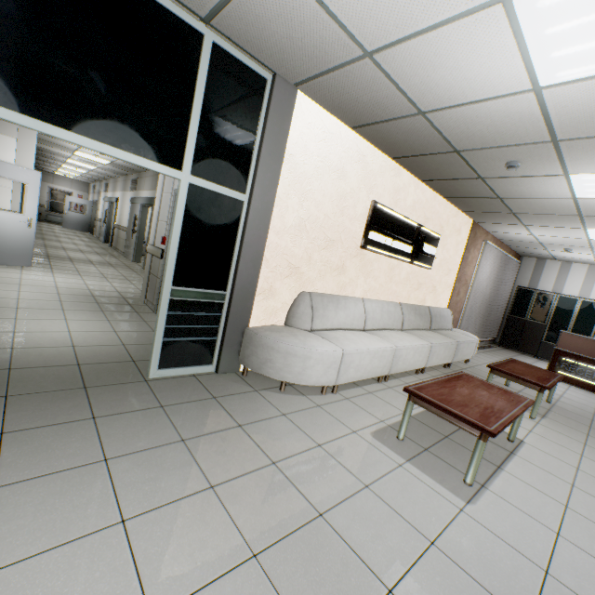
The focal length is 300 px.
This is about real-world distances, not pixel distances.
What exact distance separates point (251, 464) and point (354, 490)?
0.77 metres

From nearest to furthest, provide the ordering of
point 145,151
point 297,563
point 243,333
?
point 297,563
point 145,151
point 243,333

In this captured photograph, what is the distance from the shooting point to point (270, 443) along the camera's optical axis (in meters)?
2.44

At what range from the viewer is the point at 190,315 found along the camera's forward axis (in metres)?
3.19

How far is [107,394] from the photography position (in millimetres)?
2604

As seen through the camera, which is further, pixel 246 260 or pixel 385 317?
pixel 385 317

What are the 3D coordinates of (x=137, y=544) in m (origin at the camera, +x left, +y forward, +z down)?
(0.79, 1.46, 1.21)

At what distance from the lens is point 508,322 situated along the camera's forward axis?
10328 mm

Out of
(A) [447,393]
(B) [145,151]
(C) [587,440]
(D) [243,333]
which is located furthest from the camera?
(C) [587,440]

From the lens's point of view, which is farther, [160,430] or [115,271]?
[115,271]

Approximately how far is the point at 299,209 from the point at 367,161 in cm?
143

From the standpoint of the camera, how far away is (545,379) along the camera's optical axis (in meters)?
4.57

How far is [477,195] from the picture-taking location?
5328 mm

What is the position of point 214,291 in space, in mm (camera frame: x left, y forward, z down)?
(920, 3289, -67)

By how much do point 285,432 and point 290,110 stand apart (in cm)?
329

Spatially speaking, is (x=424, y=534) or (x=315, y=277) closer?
(x=424, y=534)

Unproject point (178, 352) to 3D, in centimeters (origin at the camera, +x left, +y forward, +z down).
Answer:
(128, 321, 60)

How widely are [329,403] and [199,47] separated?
146 inches

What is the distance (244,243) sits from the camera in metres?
3.28

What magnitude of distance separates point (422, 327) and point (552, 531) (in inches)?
163

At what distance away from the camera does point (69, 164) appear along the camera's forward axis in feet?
43.8

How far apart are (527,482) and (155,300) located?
18.4 ft

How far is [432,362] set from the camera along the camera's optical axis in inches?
210
